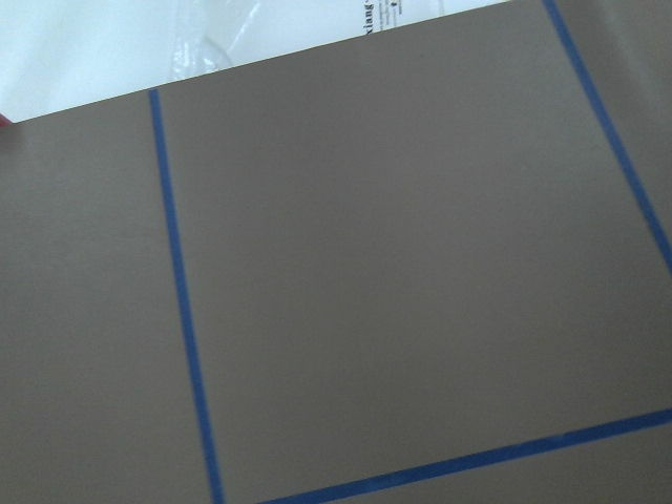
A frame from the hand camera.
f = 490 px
Q1. Need depth of the spot at (622, 363) from the camera. [millimetres] Just the number.
A1. 374

Q2. What's the range from the camera to the spot at (53, 226), in millimetres? Just the number.
A2. 448

Q3. Give me the range from the camera to the spot at (583, 487). [millimetres] Just the number.
A3. 352

Q4. Now find how far the spot at (622, 363) is from the spot at (583, 487). [millimetres] Just the number.
A4. 97

